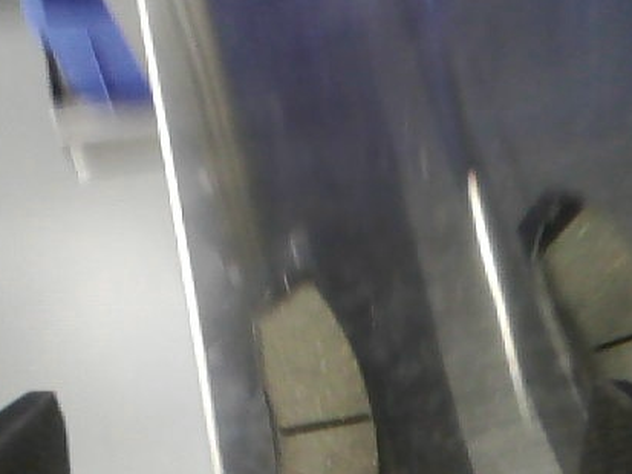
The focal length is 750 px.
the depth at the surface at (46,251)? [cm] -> 111.1 centimetres
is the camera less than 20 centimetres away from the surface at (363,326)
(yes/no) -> no
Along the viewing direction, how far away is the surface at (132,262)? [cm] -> 110.7 centimetres
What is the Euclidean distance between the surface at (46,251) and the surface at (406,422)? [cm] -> 95.7 centimetres
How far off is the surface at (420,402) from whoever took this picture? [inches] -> 10.0 inches
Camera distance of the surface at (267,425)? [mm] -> 254 millimetres
